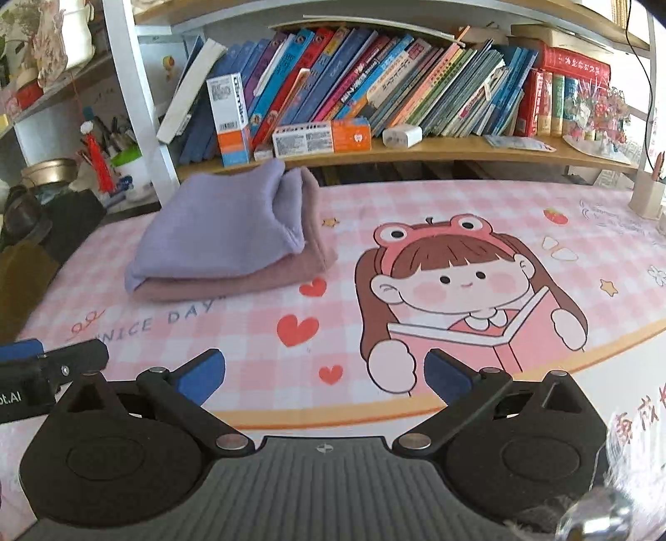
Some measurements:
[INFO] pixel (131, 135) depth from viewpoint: 50.3 cm
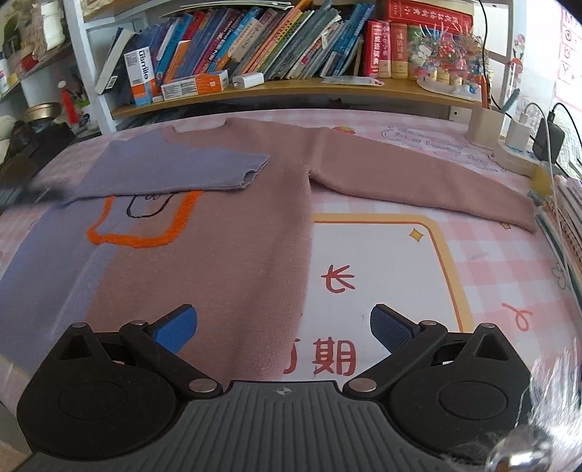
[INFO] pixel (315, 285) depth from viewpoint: 20.1 cm
